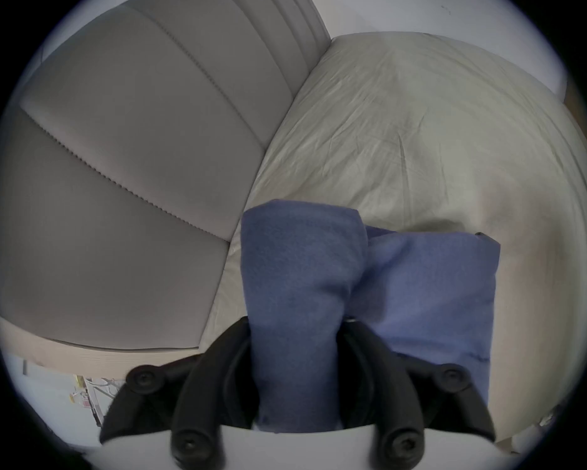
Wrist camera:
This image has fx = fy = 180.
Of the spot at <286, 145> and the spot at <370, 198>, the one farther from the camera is the spot at <286, 145>.
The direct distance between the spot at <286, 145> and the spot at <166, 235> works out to 215 mm.
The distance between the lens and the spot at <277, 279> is 82 mm.
